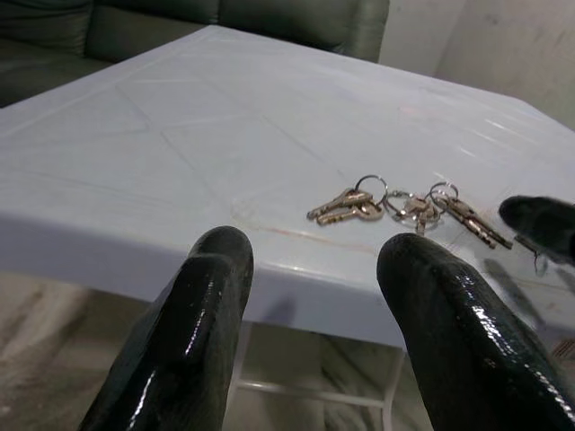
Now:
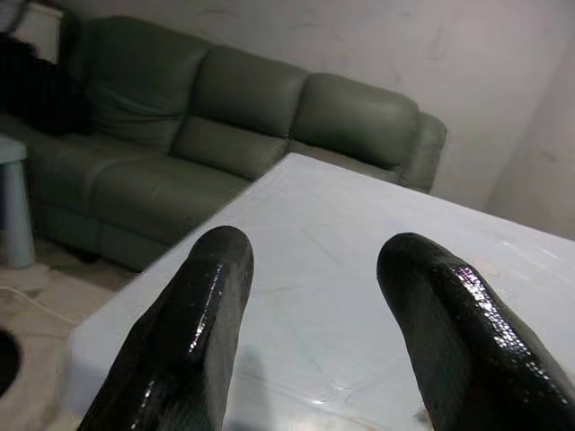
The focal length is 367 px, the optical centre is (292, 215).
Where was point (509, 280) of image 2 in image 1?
[436, 121]
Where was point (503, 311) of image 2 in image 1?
on the gripper
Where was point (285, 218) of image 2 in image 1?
[190, 74]
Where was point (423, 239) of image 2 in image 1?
on the gripper
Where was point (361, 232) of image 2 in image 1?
[280, 85]
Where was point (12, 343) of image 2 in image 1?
out of view
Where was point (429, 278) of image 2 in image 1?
on the gripper
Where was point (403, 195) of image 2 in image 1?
[336, 60]
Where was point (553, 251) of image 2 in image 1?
[486, 102]
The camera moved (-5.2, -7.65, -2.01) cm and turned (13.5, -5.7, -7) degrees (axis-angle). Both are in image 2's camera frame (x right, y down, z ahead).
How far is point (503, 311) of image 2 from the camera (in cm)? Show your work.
Match in image 1: it moves with the camera, so can't triangulate
Depth ≈ 6.5 cm
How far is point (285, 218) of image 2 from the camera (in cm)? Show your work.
Match in image 1: (190, 74)
Lens distortion: small
Without the rotation = (190, 74) rotated by (-13.5, 5.7, 7) degrees = (245, 160)
Parallax in y = 160 - 218 = -58 px
Pixels from centre = 160 - 215 = -55 px
Depth = (focal length * move down - pixels from centre * move ahead) / parallax = (367 * (-7.65) - (-55) * (-2.01)) / (-58) = (-2807.55 - 110.55) / (-58) = -2918.1 / (-58) = 50.3 cm
